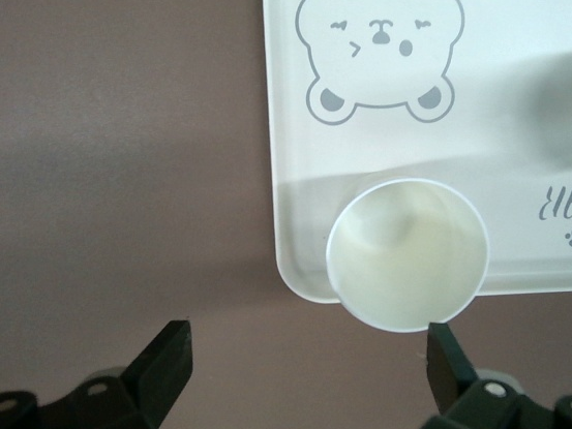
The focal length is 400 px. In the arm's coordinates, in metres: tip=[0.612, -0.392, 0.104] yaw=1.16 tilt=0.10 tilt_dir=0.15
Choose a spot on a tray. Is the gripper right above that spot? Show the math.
Tray: pixel (517, 64)
Where the gripper would land: (310, 258)
Offset right in the image ≈ 0.135 m
Offset up in the image ≈ 0.124 m
Image right, in the arm's axes = (cos(yaw), sin(yaw)) = (cos(1.16), sin(1.16)) = (0.399, 0.917)
Image up, in the arm's axes = (-sin(yaw), cos(yaw)) = (-0.917, 0.399)
Move = offset right * image right + offset up * image up = 0.135 * (0.399, 0.917) + 0.124 * (-0.917, 0.399) = (-0.060, 0.173) m
Target = tip + move = (0.612, -0.392) + (-0.060, 0.173) = (0.552, -0.219) m
Length of the move = sqrt((-0.060)^2 + 0.173^2) = 0.183 m
Lined up (within 0.02 m)? 0.183 >= 0.02, so no
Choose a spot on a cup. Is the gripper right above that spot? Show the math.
Cup: pixel (408, 254)
Where the gripper would land: (310, 258)
Offset right in the image ≈ 0.064 m
Offset up in the image ≈ 0.004 m
Image right, in the arm's axes = (cos(yaw), sin(yaw)) = (cos(1.16), sin(1.16)) = (0.399, 0.917)
Image up, in the arm's axes = (-sin(yaw), cos(yaw)) = (-0.917, 0.399)
Move = offset right * image right + offset up * image up = 0.064 * (0.399, 0.917) + 0.004 * (-0.917, 0.399) = (0.022, 0.060) m
Target = tip + move = (0.612, -0.392) + (0.022, 0.060) = (0.634, -0.332) m
Length of the move = sqrt(0.022^2 + 0.060^2) = 0.064 m
Lined up (within 0.02 m)? 0.064 >= 0.02, so no
